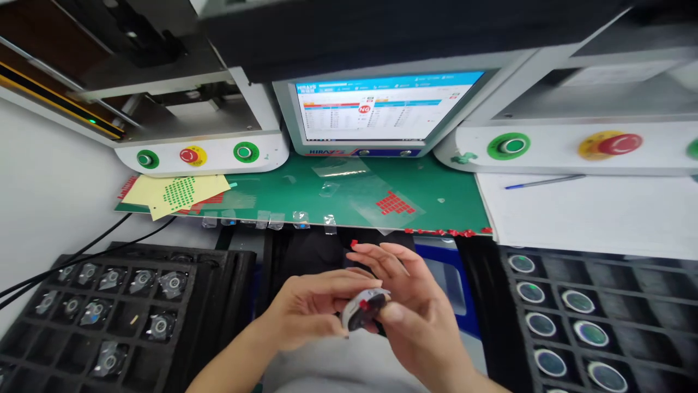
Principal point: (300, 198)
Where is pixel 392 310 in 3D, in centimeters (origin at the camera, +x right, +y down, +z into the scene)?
(5.9, 9.6, 11.2)

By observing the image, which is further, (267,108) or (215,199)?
(215,199)

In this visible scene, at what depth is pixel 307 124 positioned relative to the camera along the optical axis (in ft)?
1.024

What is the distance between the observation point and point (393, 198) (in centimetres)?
35.2

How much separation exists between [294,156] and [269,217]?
217 millimetres

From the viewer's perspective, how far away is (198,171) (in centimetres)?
42.0

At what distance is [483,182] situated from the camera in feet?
1.116

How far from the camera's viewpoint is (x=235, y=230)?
1.003 m

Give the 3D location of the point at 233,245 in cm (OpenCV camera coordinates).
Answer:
(-39.0, 37.9, 102.0)

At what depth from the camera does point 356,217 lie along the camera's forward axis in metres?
0.346

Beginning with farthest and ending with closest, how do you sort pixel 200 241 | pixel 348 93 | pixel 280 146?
pixel 200 241 → pixel 280 146 → pixel 348 93

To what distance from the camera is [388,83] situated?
0.723 ft

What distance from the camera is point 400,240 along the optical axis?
0.372 meters

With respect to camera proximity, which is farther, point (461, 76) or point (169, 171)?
point (169, 171)

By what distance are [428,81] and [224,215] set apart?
44.3 centimetres

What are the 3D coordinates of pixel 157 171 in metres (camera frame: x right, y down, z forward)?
(-0.356, -0.084, 0.434)

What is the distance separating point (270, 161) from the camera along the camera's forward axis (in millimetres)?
387

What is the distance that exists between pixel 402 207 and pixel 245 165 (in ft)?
1.146

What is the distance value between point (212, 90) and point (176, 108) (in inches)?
3.87

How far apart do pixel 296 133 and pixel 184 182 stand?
1.096 ft

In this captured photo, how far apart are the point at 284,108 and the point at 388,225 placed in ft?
1.067

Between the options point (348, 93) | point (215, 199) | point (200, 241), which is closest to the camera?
point (348, 93)

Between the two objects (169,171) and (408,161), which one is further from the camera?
(169,171)
